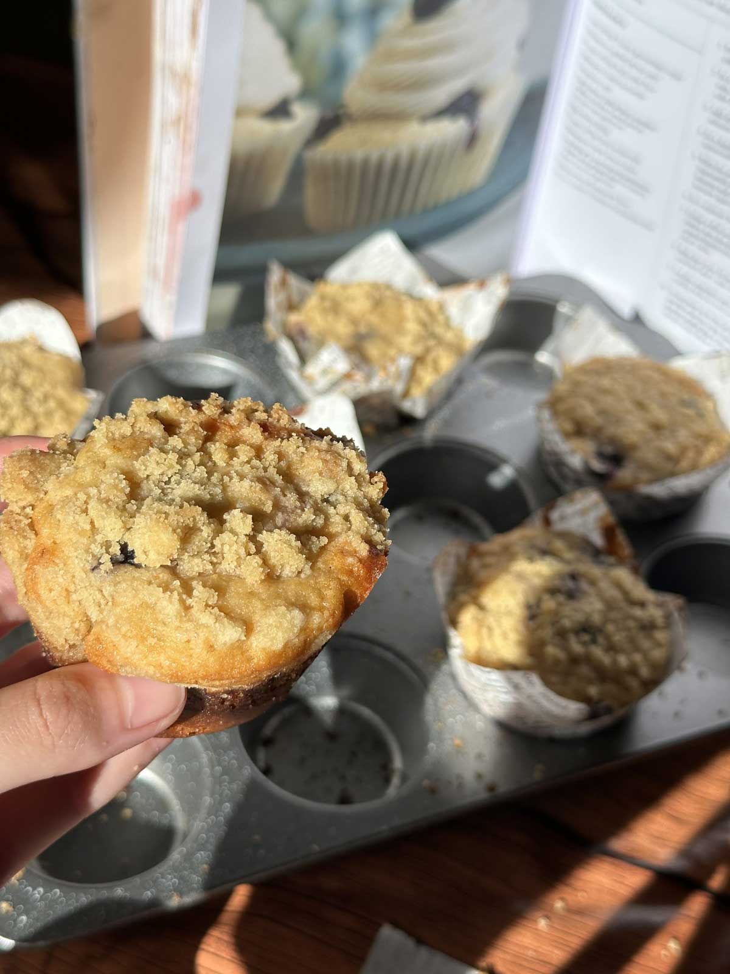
<question>From where this photo was taken, how far away is the muffin pan cavity at 344,727? In centimeters, please.</question>
<answer>~45.6 cm</answer>
<question>How far apart are the blueberry muffin at 562,616 and the empty muffin cup at 188,380 in real space, point to point? In centimeters, please.</question>
<answer>~18.3 cm</answer>
<question>Tell me if the spot at 409,493 is beyond 30 cm from the camera. Yes or no?</question>
<answer>yes</answer>
<question>Range to the empty muffin cup at 188,380? In centimeters, please.</question>
<answer>~52.1 cm</answer>
<question>Which is the far one, the spot at 519,492 or the blueberry muffin at 562,616?</question>
<answer>the spot at 519,492</answer>
<question>Which has the larger distance to the camera, the spot at 92,697 or the spot at 101,0?</question>
<answer>the spot at 101,0</answer>
